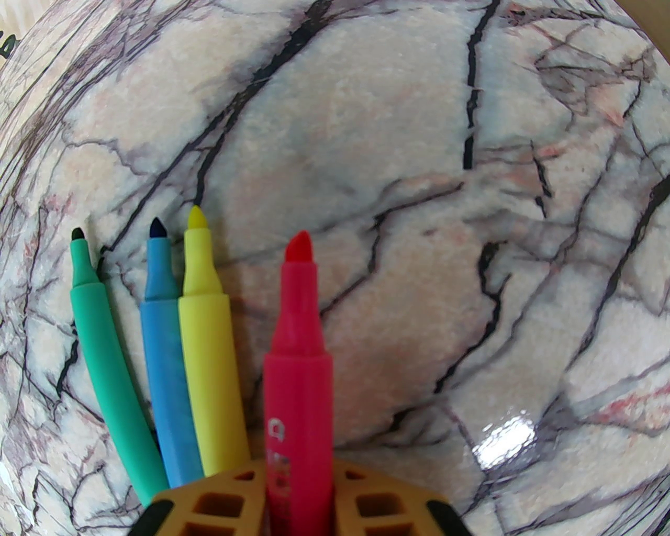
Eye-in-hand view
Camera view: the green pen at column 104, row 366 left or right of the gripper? I'm going with left.
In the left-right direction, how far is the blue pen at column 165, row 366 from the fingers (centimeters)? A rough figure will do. It comes to 4 cm to the left.
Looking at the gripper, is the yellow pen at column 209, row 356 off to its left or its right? That's left.
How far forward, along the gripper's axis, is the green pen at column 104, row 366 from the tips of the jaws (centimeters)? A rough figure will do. 2 cm forward.
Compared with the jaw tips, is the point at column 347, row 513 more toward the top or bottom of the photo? The point at column 347, row 513 is nearer the bottom of the photo than the jaw tips.
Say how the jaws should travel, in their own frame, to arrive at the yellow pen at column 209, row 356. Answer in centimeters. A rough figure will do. It's 3 cm to the left, 2 cm up and 1 cm forward in the gripper's frame.
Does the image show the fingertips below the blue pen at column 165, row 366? Yes.
